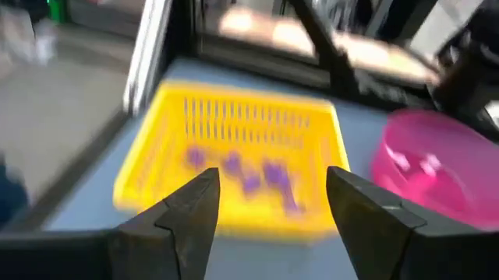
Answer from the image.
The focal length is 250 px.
Do you need to move left to be aligned with the yellow basket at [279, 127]? Return a boolean.
Answer: false
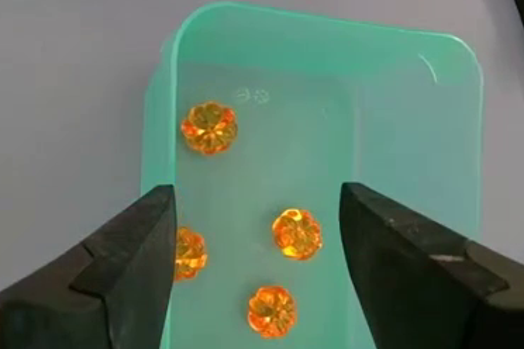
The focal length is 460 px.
Do you need to move left to be aligned with the teal bin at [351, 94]? Return a boolean.
Answer: false
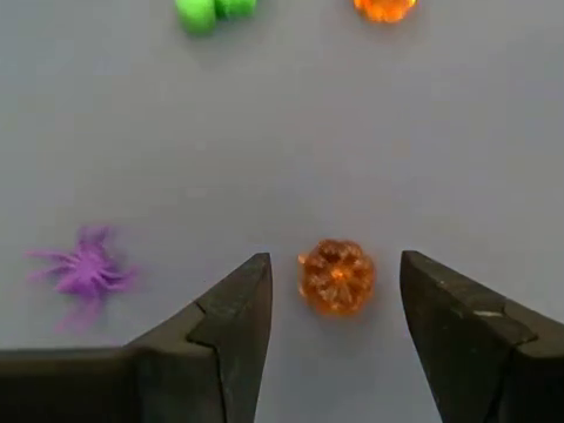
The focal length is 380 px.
Do you need to move left to be aligned with the purple spider? Return a boolean.
Answer: true
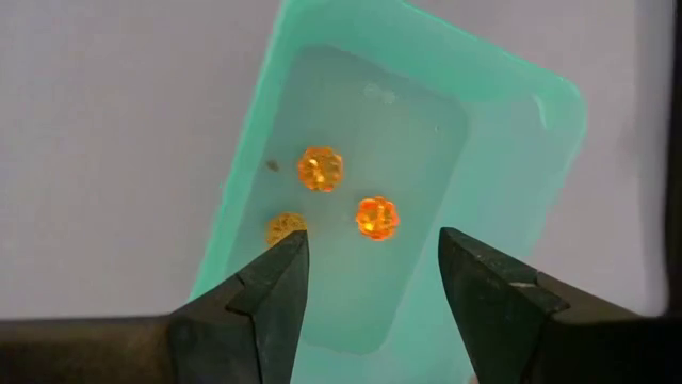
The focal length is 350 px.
Do you need to move left to be aligned with the teal container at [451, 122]? Return a boolean.
Answer: false
